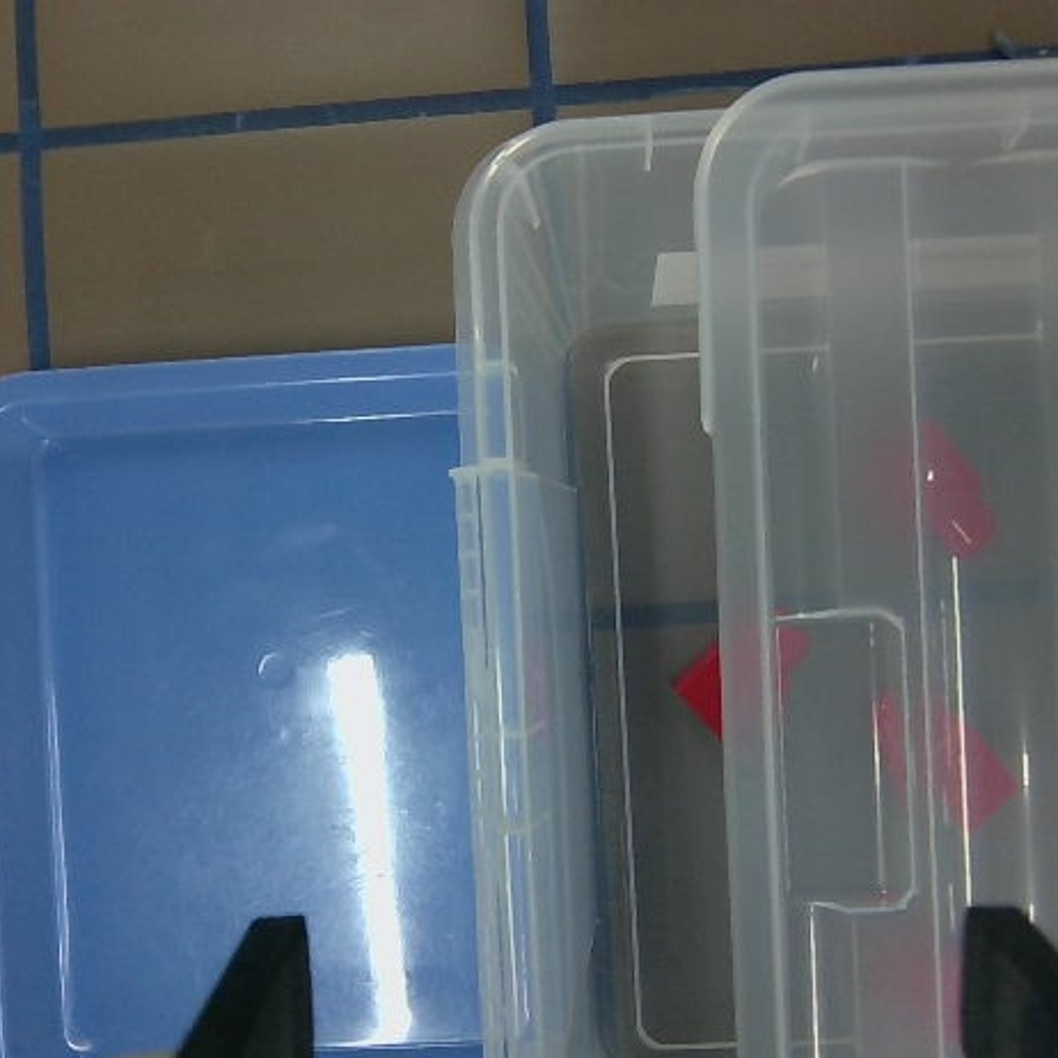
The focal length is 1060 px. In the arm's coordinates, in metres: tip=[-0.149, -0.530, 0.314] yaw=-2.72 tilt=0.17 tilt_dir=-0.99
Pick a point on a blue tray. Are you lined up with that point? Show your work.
Blue tray: at (207, 578)
Going straight down, the gripper lands at: (602, 721)
Offset right in the image ~ -0.177 m
Offset up in the image ~ 0.069 m
Image right, in the arm's axes = (cos(yaw), sin(yaw)) = (cos(-2.72), sin(-2.72)) = (-0.912, -0.409)
Image up, in the arm's axes = (-sin(yaw), cos(yaw)) = (0.409, -0.912)
Move = offset right * image right + offset up * image up = -0.177 * (-0.912, -0.409) + 0.069 * (0.409, -0.912) = (0.190, 0.009) m
Goal = tip + move = (-0.149, -0.530) + (0.190, 0.009) = (0.041, -0.521) m
Distance to move = sqrt(0.190**2 + 0.009**2) = 0.190 m
Lined up (within 0.02 m)? 0.190 >= 0.02, so no
